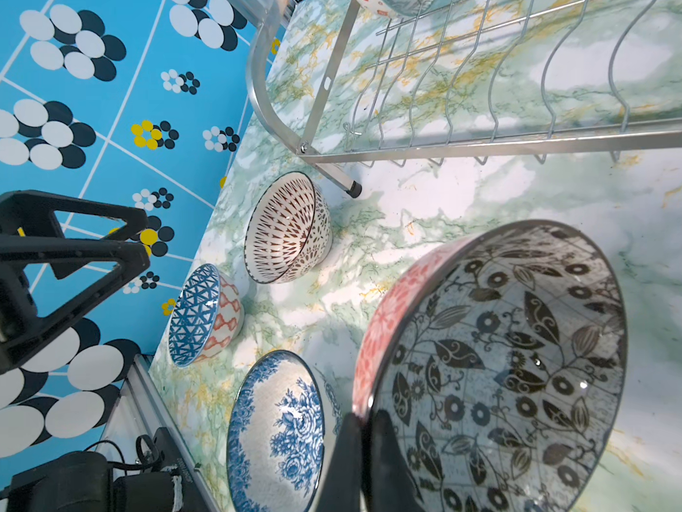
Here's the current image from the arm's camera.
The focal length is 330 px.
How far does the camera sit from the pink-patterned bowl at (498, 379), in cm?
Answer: 15.2 cm
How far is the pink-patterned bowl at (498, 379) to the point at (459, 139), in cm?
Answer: 20.7 cm
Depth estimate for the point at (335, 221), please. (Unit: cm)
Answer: 36.3 cm
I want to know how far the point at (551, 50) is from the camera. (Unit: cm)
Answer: 25.6 cm
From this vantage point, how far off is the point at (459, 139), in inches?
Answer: 11.4 in
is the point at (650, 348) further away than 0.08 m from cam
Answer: yes
